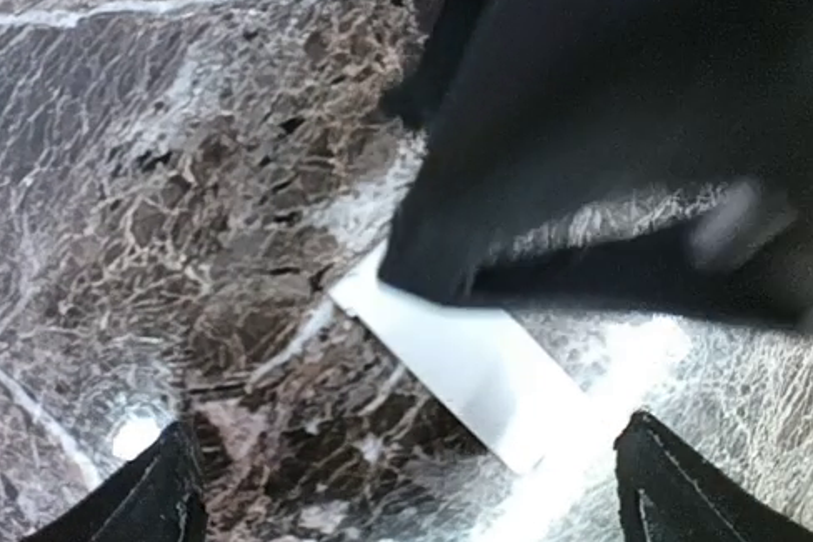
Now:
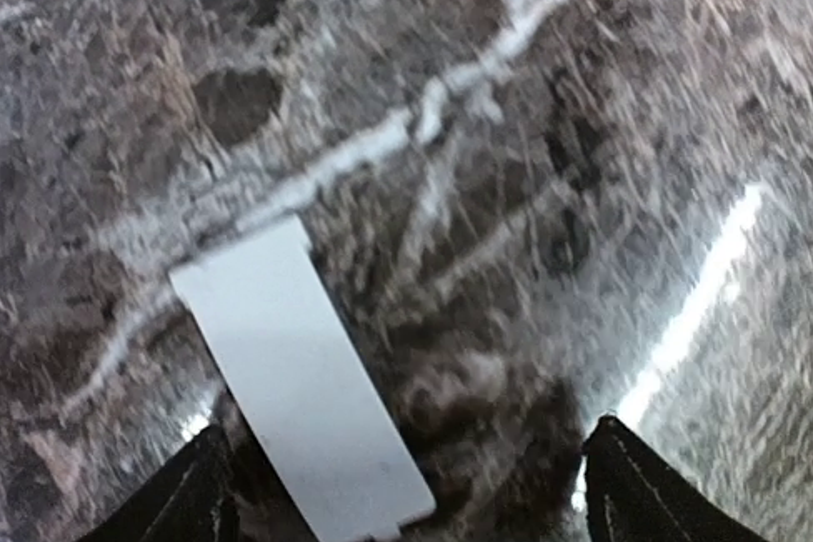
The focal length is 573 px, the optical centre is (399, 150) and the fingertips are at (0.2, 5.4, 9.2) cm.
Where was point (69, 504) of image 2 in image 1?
[238, 471]
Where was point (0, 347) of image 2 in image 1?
[184, 315]
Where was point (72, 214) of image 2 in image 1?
[285, 191]
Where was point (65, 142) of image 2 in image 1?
[282, 125]
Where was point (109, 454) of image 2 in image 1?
[295, 417]
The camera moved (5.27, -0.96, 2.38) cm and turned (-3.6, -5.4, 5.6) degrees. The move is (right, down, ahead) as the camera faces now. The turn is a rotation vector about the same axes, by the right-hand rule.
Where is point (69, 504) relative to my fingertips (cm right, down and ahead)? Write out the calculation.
Match in image 1: (238, 471)
Lens distortion: too large to triangulate
Depth by eye ~ 9.2 cm
Right of the camera ~ -7.1 cm
Down from the camera ~ 7.6 cm
From the fingertips = (right, down, depth) - fingertips = (-7.1, 7.6, 9.2) - (0.2, 5.4, 9.2) = (-7.3, 2.2, 0.0) cm
Would the fingertips close on that exact spot? no
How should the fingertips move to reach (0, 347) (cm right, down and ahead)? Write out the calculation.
Match in image 1: (184, 315)
Lens distortion: too large to triangulate
Depth by eye ~ 9.6 cm
Right of the camera ~ -8.5 cm
Down from the camera ~ 4.2 cm
From the fingertips = (right, down, depth) - fingertips = (-8.5, 4.2, 9.6) - (0.2, 5.4, 9.2) = (-8.7, -1.2, 0.4) cm
Would the fingertips close on that exact spot? no
